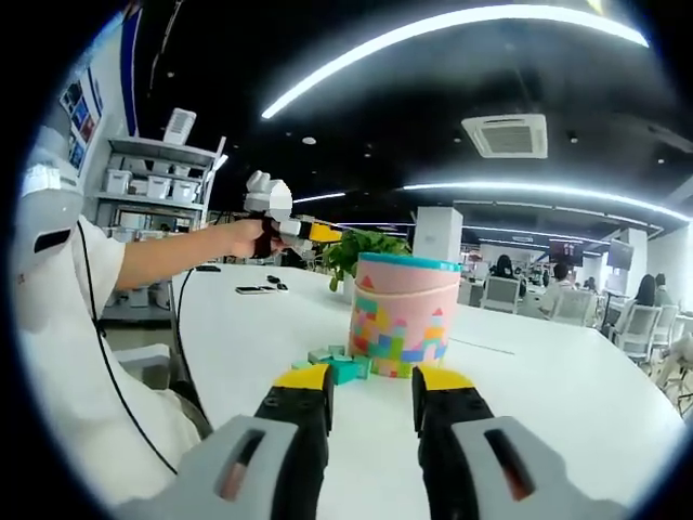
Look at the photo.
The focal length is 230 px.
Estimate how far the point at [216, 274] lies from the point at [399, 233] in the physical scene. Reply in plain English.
Close to 4.909 meters.
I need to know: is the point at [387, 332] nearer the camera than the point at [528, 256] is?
yes
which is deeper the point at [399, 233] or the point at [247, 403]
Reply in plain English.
Probably the point at [399, 233].
